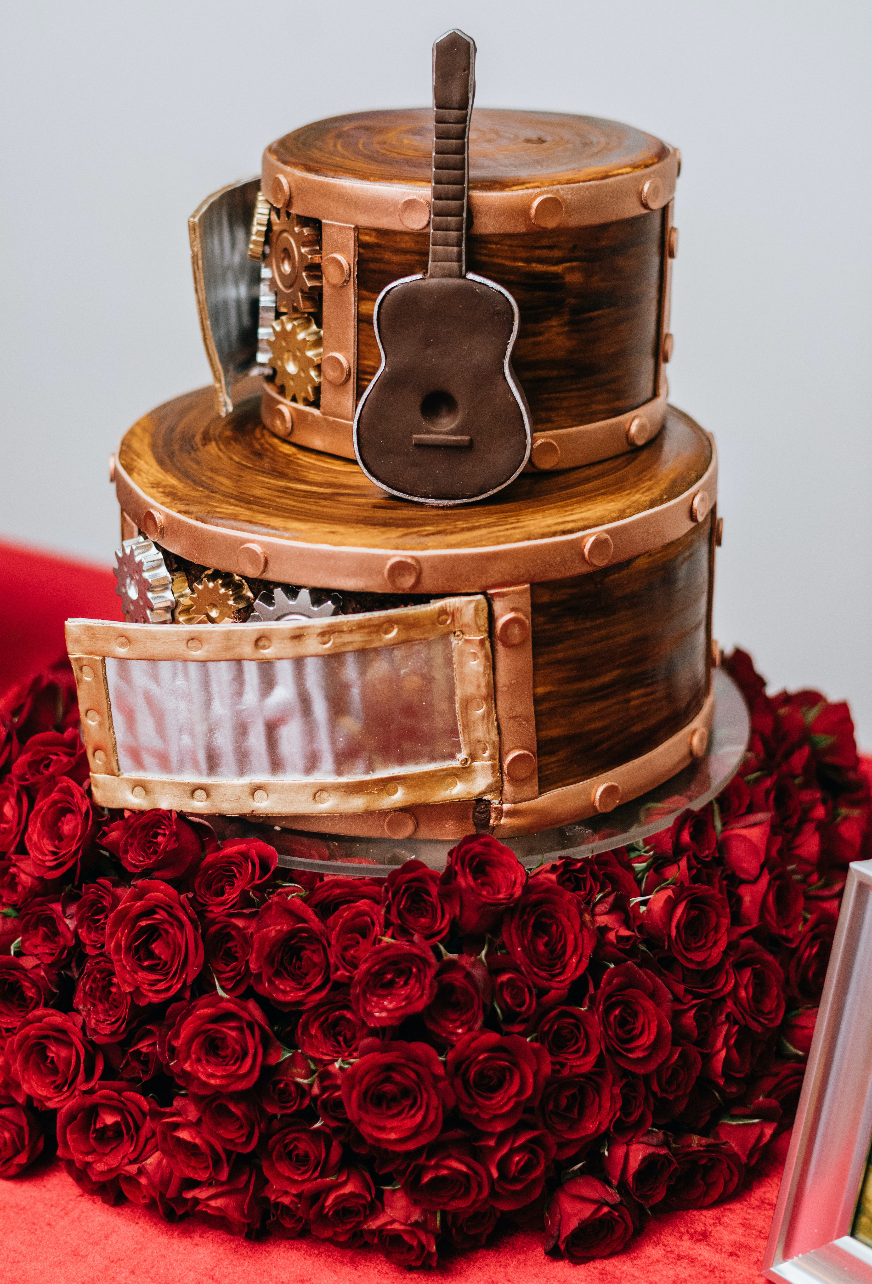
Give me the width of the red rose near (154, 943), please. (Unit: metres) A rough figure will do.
0.04 m.
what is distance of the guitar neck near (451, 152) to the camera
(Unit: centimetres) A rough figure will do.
78 cm.
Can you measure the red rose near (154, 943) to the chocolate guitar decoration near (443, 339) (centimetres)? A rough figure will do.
27 cm.
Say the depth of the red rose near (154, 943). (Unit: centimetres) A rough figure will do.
81 cm.
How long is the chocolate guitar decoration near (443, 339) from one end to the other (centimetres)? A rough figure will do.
19 cm.
